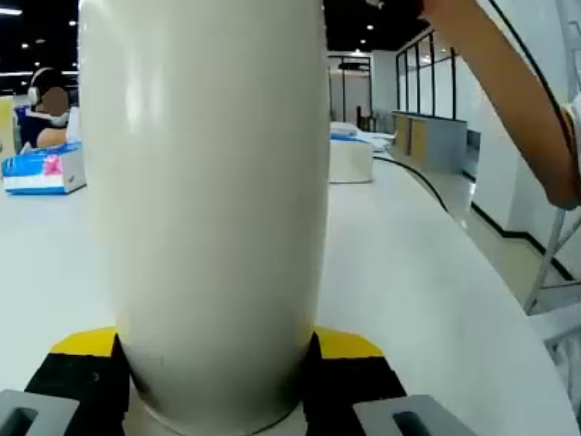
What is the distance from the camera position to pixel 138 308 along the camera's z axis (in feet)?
0.217

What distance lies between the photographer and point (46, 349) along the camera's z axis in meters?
0.100

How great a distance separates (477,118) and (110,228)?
455.8 centimetres

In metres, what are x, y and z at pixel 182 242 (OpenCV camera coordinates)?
(-0.022, 0.005, 0.060)

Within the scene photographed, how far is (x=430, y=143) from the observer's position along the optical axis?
12.724 feet

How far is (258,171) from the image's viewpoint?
0.060 metres

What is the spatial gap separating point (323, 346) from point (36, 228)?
11.29 inches

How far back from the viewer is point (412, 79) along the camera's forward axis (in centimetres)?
560.8

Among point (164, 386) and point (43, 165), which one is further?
point (43, 165)

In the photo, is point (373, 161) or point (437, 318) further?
point (373, 161)

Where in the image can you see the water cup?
(205, 121)

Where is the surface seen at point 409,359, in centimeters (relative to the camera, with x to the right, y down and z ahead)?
(5.7, 6.5, 12.1)

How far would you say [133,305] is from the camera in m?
0.067

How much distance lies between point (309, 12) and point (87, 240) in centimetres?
24.4

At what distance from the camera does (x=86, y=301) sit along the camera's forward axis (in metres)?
0.142

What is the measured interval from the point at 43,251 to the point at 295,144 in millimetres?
235

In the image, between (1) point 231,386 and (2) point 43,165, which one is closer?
(1) point 231,386

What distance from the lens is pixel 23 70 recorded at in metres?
3.467
